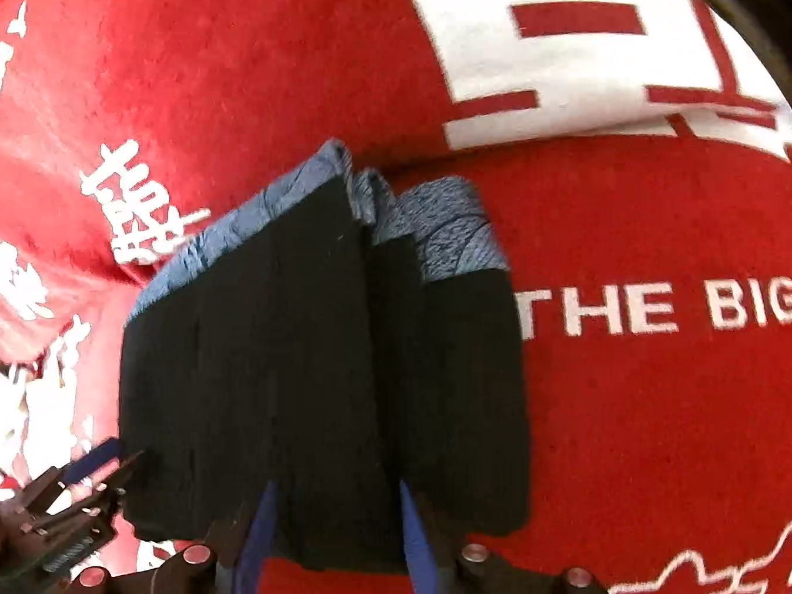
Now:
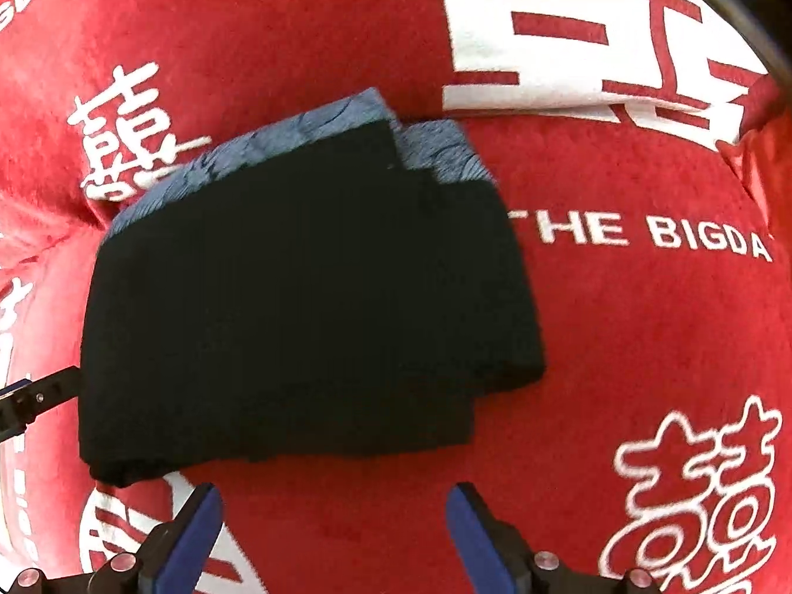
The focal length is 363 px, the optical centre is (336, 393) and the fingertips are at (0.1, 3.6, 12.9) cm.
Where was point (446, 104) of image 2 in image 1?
[454, 144]
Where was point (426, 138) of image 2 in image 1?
[417, 213]
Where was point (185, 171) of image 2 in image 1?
[184, 254]
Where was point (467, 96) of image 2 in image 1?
[478, 130]
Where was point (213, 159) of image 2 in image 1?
[205, 243]
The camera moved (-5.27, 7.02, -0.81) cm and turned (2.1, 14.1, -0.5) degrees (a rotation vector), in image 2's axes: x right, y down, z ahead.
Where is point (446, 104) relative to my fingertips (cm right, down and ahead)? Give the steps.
In image 1: (454, 144)
Lens distortion: too large to triangulate
Depth ≈ 19.0 cm
Right of the camera ≈ 7.9 cm
Down from the camera ≈ -20.7 cm
Offset = (right, down, depth) − fingertips = (7.9, -20.7, 19.0) − (0.1, 3.6, 12.9) = (7.8, -24.3, 6.1) cm
Would closing now pinch that exact spot? no
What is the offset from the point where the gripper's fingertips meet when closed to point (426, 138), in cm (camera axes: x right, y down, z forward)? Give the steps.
In image 1: (417, 213)
Lens distortion: too large to triangulate
Depth ≈ 16.9 cm
Right of the camera ≈ 5.3 cm
Down from the camera ≈ -14.9 cm
Offset = (right, down, depth) − fingertips = (5.3, -14.9, 16.9) − (0.1, 3.6, 12.9) = (5.2, -18.5, 4.0) cm
Would closing now pinch that exact spot? no
